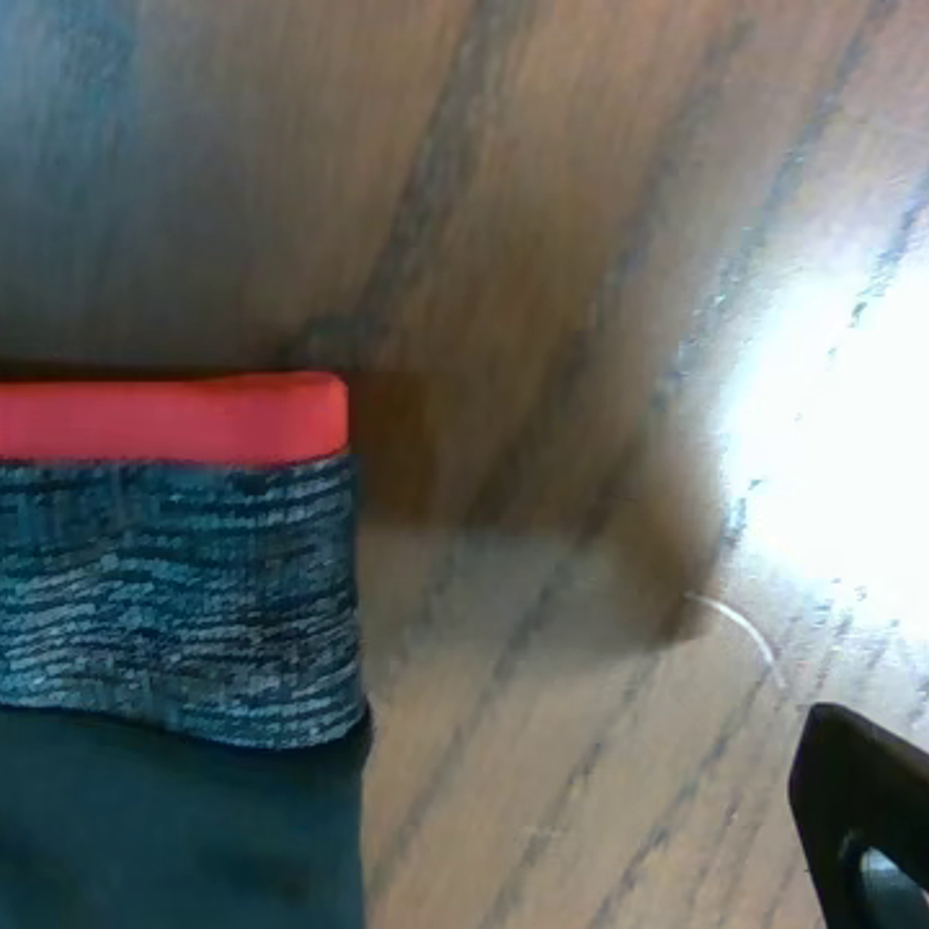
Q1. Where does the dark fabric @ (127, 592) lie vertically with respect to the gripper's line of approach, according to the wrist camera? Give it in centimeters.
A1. 1.5 up

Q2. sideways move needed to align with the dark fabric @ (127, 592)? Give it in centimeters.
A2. 3.0 left

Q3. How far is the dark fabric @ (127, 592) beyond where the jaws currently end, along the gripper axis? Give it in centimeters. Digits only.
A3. 1.2

